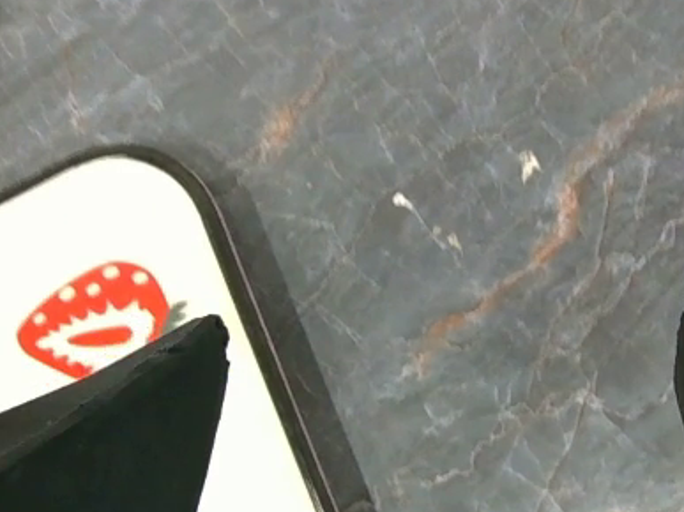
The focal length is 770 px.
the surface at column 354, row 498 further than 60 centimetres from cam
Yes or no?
no
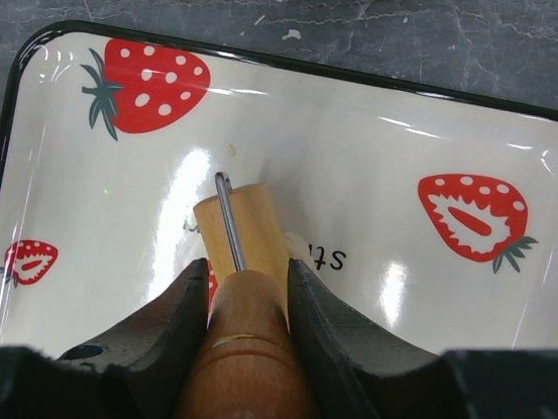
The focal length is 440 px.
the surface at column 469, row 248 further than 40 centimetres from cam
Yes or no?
no
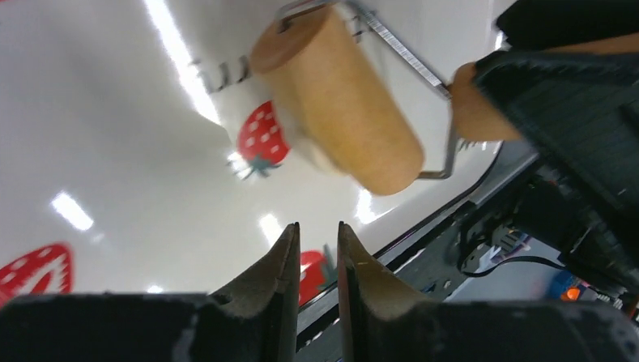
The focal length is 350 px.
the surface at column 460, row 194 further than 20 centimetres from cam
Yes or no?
yes
